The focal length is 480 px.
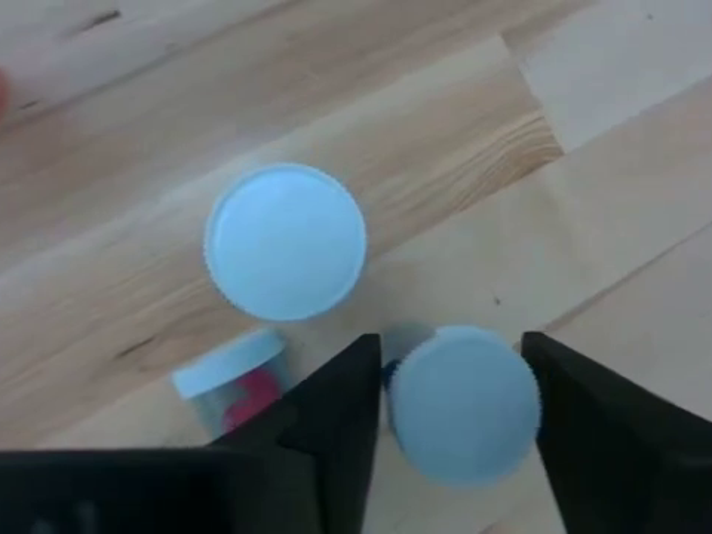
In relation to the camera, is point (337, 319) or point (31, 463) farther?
point (337, 319)

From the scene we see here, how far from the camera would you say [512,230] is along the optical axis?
0.14 m

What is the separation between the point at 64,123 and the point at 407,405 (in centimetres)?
12.2

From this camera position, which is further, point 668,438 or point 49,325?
point 49,325

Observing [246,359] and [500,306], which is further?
[500,306]

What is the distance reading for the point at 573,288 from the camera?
145 mm

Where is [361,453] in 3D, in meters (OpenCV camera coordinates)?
(0.001, 0.031, 0.080)

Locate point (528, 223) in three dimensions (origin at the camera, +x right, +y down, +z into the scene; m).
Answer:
(0.054, -0.014, 0.145)

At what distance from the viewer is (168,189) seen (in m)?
0.14

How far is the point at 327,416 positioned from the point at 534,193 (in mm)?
107

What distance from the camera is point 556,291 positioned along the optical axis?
144 millimetres

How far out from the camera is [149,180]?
0.455 feet

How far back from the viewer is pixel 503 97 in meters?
0.15

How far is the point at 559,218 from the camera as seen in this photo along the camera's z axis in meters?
0.15

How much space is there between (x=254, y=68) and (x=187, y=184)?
38mm

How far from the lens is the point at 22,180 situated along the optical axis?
13.7cm

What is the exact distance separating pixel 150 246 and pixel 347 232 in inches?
3.17
